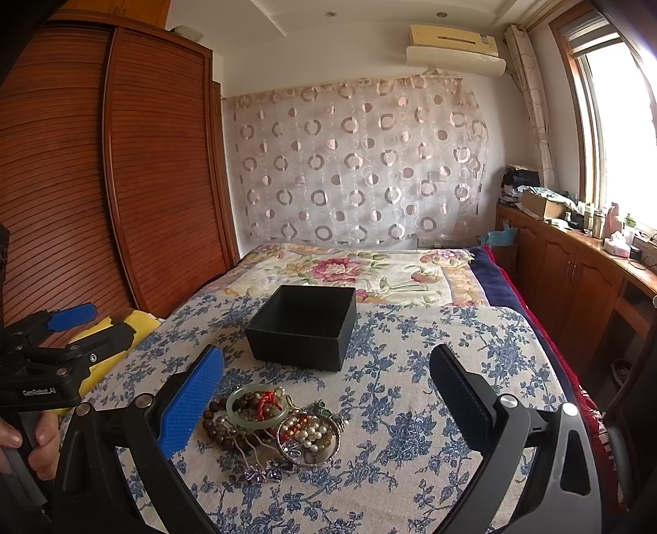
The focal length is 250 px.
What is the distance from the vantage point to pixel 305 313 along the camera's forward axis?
0.420 m

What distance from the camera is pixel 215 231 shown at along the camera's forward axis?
53.56 inches

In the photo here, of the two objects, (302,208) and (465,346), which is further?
(302,208)

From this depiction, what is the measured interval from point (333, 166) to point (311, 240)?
28.11 inches

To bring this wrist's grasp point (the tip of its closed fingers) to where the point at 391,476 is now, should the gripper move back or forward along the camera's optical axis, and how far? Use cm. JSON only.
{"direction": "forward", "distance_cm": 4.3}

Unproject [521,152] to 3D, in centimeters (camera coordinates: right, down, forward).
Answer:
(174.4, -112.1, 156.3)

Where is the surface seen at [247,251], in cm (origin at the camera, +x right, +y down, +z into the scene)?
(-82.8, -26.5, 252.0)

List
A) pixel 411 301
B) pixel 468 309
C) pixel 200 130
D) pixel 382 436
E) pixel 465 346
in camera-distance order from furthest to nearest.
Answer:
pixel 200 130, pixel 411 301, pixel 468 309, pixel 465 346, pixel 382 436

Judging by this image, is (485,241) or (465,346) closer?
(465,346)

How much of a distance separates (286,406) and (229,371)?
119mm

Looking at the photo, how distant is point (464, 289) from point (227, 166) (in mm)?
2281

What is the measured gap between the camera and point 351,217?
7.180 feet

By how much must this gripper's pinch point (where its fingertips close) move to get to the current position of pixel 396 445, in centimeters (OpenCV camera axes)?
(6.6, 12.9, 7.3)

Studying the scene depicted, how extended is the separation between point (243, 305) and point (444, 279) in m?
0.969

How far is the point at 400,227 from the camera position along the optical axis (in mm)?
2138

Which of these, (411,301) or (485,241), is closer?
(411,301)

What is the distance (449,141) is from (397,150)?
46.7 cm

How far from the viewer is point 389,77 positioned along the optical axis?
160.3cm

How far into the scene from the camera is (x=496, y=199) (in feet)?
5.944

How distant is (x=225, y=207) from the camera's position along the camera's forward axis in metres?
1.434

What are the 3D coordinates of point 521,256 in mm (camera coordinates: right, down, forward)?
(1434, -153, 1460)

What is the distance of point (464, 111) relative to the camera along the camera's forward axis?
5.122ft

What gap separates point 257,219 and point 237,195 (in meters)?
0.323

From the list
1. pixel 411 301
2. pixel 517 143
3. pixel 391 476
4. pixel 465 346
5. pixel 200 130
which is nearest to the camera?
pixel 391 476

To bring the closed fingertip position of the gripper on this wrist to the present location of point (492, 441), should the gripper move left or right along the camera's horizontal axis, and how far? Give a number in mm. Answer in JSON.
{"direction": "right", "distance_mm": 48}

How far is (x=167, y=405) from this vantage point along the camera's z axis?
0.062 meters

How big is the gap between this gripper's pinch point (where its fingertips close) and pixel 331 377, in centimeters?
19.4
